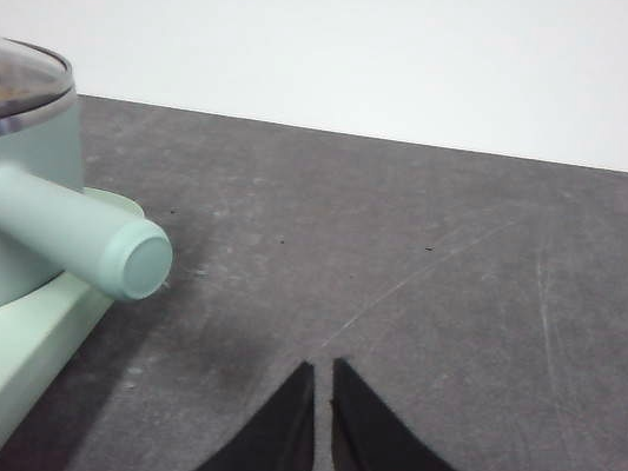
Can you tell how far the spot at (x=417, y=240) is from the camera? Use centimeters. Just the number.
47.2
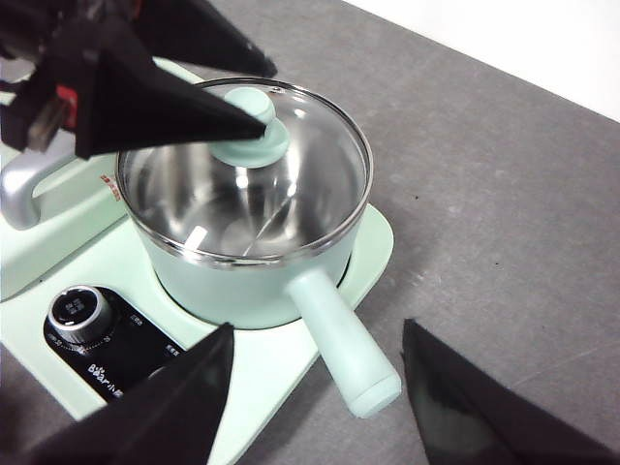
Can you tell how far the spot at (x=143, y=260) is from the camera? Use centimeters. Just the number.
32.6
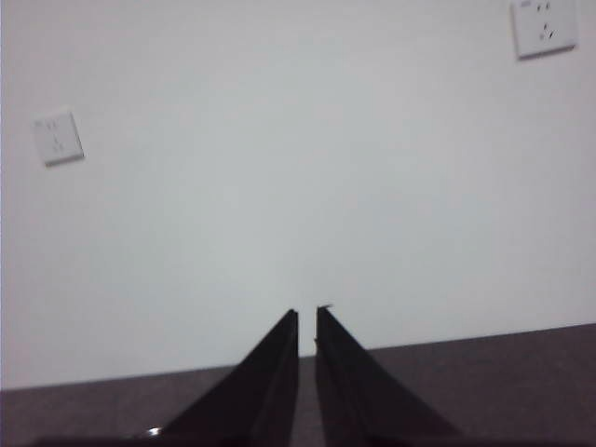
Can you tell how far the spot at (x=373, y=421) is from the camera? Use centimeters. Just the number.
6.9
